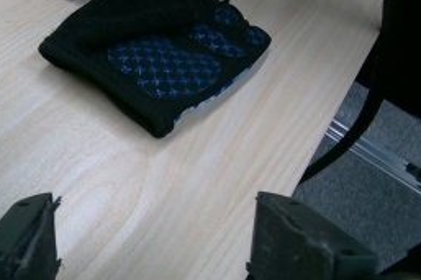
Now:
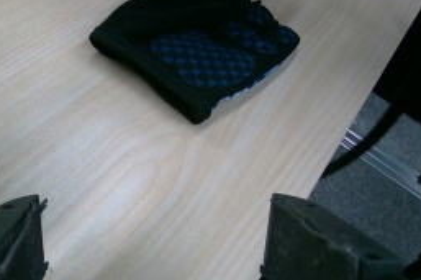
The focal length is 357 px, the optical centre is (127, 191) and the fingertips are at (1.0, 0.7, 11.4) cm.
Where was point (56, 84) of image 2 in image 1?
[4, 102]
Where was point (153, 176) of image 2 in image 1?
[110, 199]
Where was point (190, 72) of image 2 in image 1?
[150, 82]
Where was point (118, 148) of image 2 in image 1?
[72, 170]
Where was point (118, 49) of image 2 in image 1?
[70, 61]
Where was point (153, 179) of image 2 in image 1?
[110, 203]
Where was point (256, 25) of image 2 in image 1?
[223, 26]
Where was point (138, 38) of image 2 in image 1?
[92, 47]
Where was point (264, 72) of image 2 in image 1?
[232, 78]
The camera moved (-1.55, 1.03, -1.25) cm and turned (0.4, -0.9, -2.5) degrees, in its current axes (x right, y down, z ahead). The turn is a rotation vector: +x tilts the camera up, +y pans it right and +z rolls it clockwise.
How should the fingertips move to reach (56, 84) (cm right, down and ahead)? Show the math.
In image 1: (4, 102)
Lens distortion: small
With the camera's turn undone = (4, 102) rotated by (-0.4, 0.9, 2.5) degrees = (14, 100)
Shift in x = 14 - 56 = -42 px
Pixels from centre = 14 - 127 = -113 px
Depth = (focal length * move right - pixels from centre * move ahead) / shift = (357 * (-1.55) - (-113) * (-1.25)) / (-42) = (-553.35 - 141.25) / (-42) = -694.6 / (-42) = 16.5 cm
Right of the camera = (x - centre x) * depth / focal length = (56 - 127) * 16.5 / 357 = -3.3 cm
Down from the camera = (y - centre y) * depth / focal length = (84 - 191) * 16.5 / 357 = -4.9 cm
Offset = (right, down, depth) - fingertips = (-3.3, -4.9, 16.5) - (1.0, 0.7, 11.4) = (-4.3, -5.6, 5.1) cm
Is that point where the fingertips would close? no
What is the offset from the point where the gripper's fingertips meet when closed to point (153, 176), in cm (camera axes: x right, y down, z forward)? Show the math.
In image 1: (110, 199)
Lens distortion: small
With the camera's turn undone = (110, 199) rotated by (-0.4, 0.9, 2.5) degrees = (115, 201)
Shift in x = 115 - 153 = -38 px
Pixels from centre = 115 - 127 = -12 px
Depth = (focal length * move right - pixels from centre * move ahead) / shift = (357 * (-1.55) - (-12) * (-1.25)) / (-38) = (-553.35 - 15) / (-38) = -568.35 / (-38) = 15.0 cm
Right of the camera = (x - centre x) * depth / focal length = (153 - 127) * 15.0 / 357 = 1.1 cm
Down from the camera = (y - centre y) * depth / focal length = (176 - 191) * 15.0 / 357 = -0.6 cm
Offset = (right, down, depth) - fingertips = (1.1, -0.6, 15.0) - (1.0, 0.7, 11.4) = (0.1, -1.3, 3.6) cm
Is that point where the fingertips would close? no
